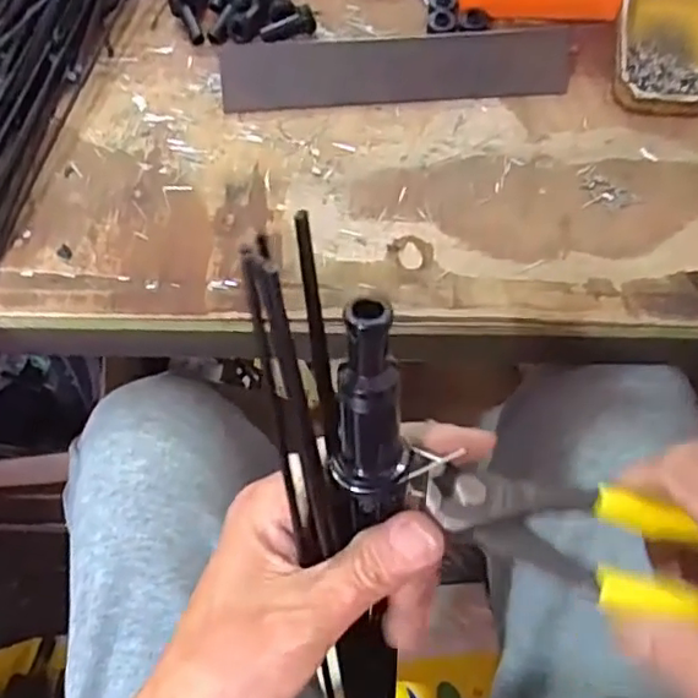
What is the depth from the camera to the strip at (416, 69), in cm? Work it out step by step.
Edges: (219, 78), (570, 58)
True size across the view ≈ 22.3 cm
Size in pixels = √((570 - 219)² + (78 - 58)²) = 352 px
Focal length ≈ 730 px
Distance from the camera = focal length × true size / size in pixels = 730 × 22.3 / 352 = 46.2 cm
